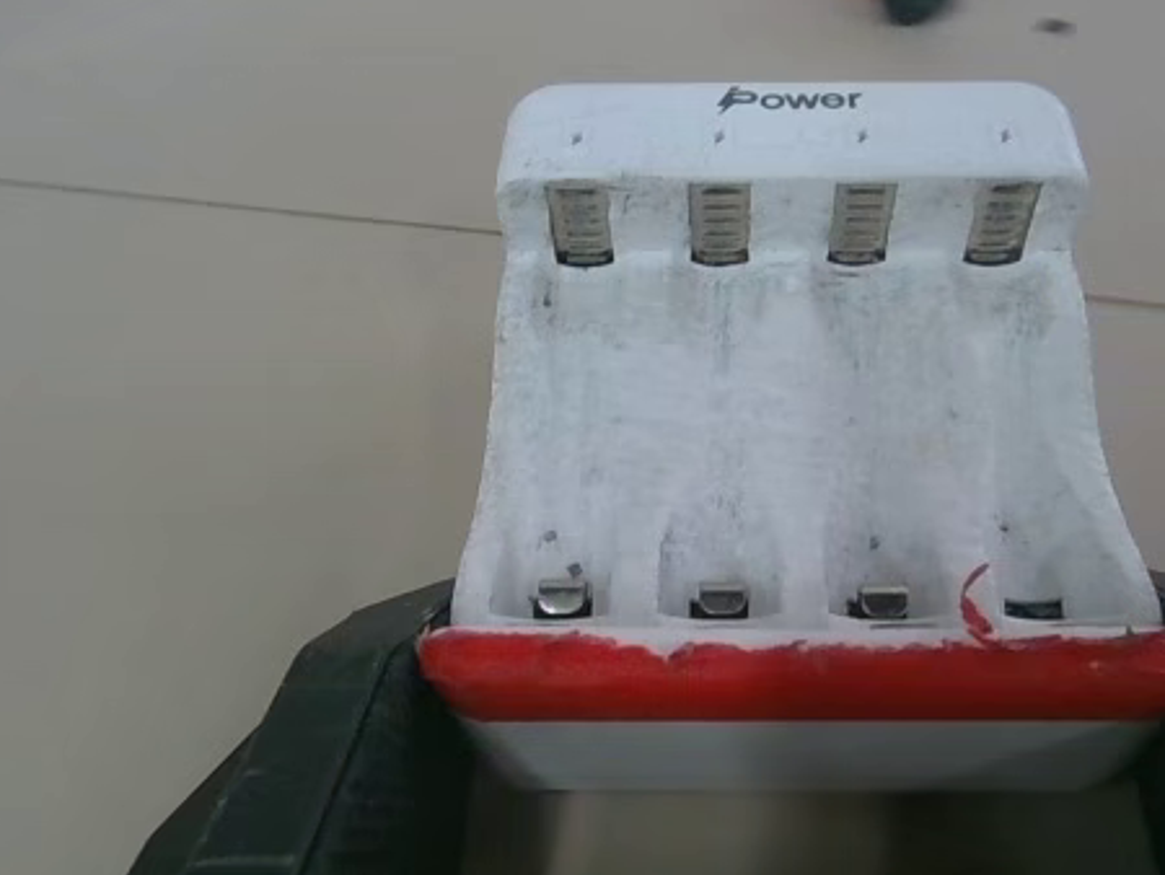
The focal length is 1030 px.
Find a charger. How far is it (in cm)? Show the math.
Position in the image: (796, 425)
Edges: (811, 85), (816, 786)
Apparent size = √((816 - 811)² + (786 - 85)²) = 701 px
Actual size ≈ 6.6 cm
Depth = focal length · actual size / apparent size = 1030 · 6.6 / 701 = 9.7 cm
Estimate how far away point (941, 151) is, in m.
0.094
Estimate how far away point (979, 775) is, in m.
0.084
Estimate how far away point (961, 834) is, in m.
0.092
